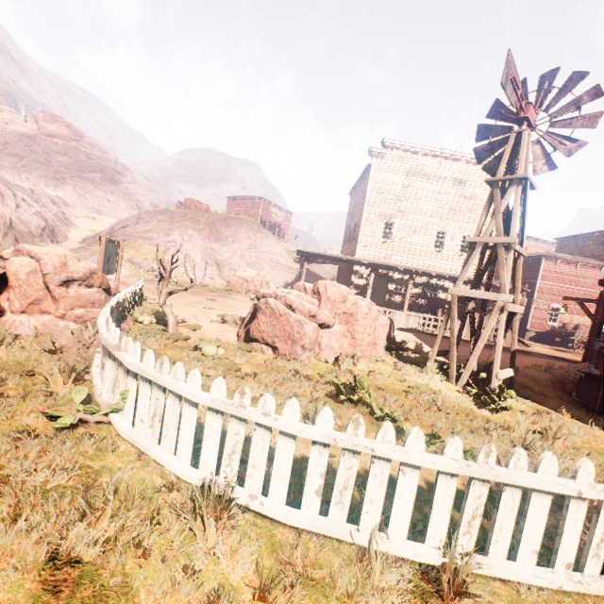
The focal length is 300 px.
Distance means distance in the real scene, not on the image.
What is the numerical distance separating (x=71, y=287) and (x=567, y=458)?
9866 millimetres

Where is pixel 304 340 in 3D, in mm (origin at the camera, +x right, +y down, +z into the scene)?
(57, 924, 7301)

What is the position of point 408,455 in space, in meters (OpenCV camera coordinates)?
(0.79, 1.14, 2.24)

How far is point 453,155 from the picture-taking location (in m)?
22.0

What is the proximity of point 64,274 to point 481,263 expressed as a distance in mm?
10330

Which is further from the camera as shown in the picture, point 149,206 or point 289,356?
point 149,206

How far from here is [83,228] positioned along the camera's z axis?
4203 centimetres

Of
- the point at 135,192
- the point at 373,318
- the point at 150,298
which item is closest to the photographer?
the point at 373,318

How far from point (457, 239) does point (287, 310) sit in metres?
19.9

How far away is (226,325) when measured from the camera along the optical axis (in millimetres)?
10453

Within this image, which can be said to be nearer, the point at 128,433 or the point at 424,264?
the point at 128,433

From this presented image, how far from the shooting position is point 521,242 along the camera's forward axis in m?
7.71

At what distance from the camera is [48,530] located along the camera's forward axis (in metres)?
2.00

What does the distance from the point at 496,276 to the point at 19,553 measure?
35.7 meters

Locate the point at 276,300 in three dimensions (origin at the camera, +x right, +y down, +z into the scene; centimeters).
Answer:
(-66, -4, 766)

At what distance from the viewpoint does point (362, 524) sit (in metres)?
2.41

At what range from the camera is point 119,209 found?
56812mm

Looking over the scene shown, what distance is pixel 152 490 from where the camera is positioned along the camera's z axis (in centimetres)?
253

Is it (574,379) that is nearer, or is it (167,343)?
(167,343)

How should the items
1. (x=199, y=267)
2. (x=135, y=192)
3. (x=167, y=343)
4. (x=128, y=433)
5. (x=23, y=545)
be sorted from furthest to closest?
(x=135, y=192) → (x=199, y=267) → (x=167, y=343) → (x=128, y=433) → (x=23, y=545)

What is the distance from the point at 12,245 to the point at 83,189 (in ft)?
110

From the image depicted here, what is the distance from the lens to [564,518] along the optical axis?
7.55ft

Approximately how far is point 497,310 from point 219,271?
88.5 feet
